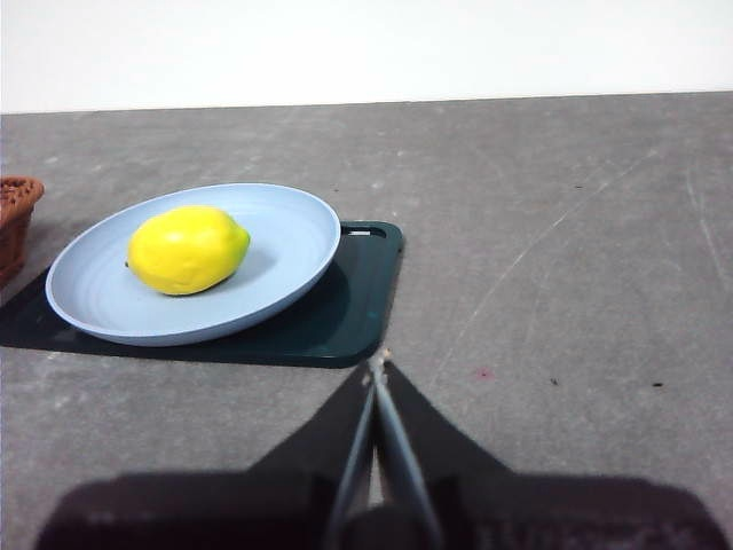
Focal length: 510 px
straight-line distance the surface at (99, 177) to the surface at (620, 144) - 56.1 cm.
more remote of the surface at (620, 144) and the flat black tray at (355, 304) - The surface at (620, 144).
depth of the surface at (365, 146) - 59.7 cm.
